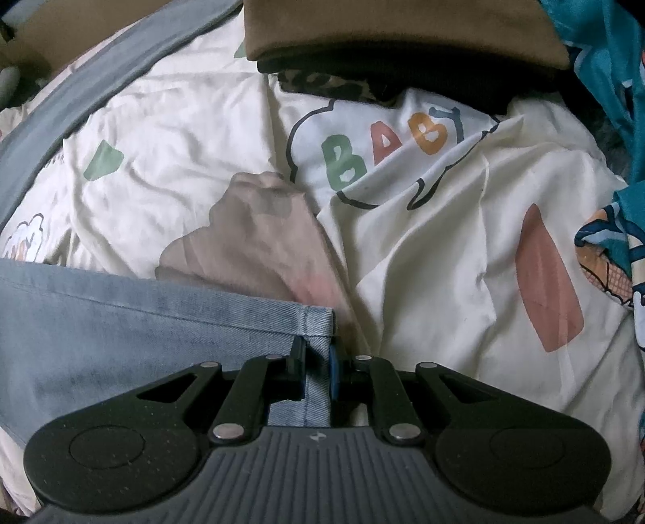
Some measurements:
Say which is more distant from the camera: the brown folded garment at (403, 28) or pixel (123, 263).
pixel (123, 263)

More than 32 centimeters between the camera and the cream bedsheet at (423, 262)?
no

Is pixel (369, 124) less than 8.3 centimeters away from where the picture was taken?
no

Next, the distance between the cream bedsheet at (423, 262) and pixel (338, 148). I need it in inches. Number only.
4

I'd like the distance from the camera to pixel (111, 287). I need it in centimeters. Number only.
16

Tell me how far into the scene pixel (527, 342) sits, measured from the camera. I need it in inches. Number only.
6

